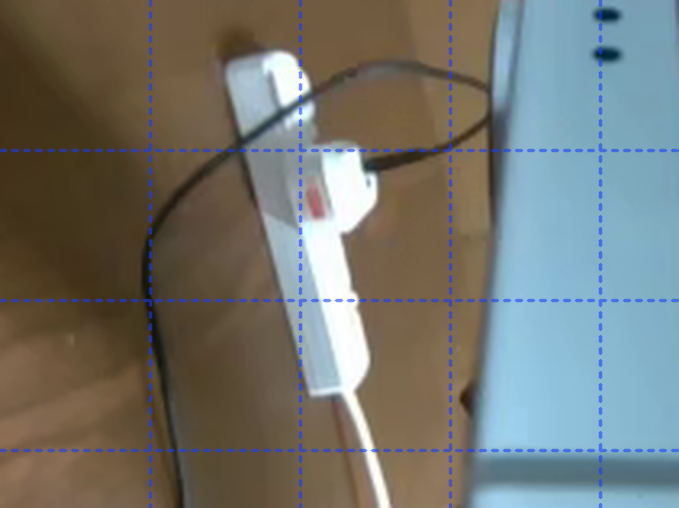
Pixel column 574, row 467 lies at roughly 0.07 m from the camera.
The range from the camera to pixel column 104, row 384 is 0.47 m.
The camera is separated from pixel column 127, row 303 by 0.49 m.
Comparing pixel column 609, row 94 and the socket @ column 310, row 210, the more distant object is the socket @ column 310, row 210.
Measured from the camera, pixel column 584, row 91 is 0.10 m away.
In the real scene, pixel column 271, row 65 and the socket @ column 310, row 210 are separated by 0.09 m, point to point.
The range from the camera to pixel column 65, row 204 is 0.46 m.
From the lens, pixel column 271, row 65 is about 0.62 m away.
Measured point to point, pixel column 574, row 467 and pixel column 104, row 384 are 0.41 m apart.
